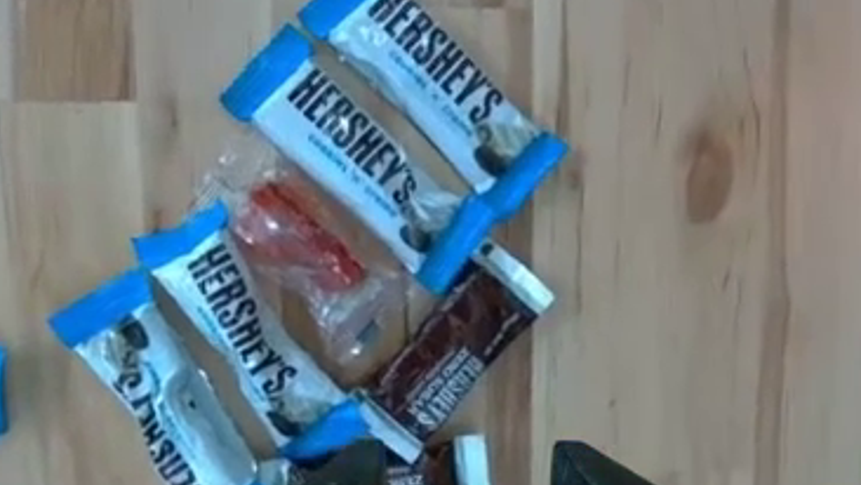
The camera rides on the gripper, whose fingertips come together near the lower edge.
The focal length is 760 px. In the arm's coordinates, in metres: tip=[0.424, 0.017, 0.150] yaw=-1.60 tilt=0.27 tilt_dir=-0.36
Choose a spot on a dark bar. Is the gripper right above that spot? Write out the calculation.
Dark bar: at (450, 359)
Going straight down, the gripper lands at: (400, 364)
Gap right in the picture ≈ 0.017 m
Gap up in the picture ≈ 0.001 m
Picture right, in the arm's axes = (cos(yaw), sin(yaw)) = (cos(-1.60), sin(-1.60)) = (-0.029, -1.000)
Picture up, in the arm's axes = (-sin(yaw), cos(yaw)) = (1.000, -0.029)
Move = gap right × picture right + gap up × picture up = 0.017 × (-0.029, -1.000) + 0.001 × (1.000, -0.029) = (0.001, -0.017) m
New position = tip + move = (0.424, 0.017) + (0.001, -0.017) = (0.425, 0.000) m
Length of the move = √(0.001² + (-0.017)²) = 0.017 m
Lined up (within 0.02 m)? 0.017 < 0.02, so yes
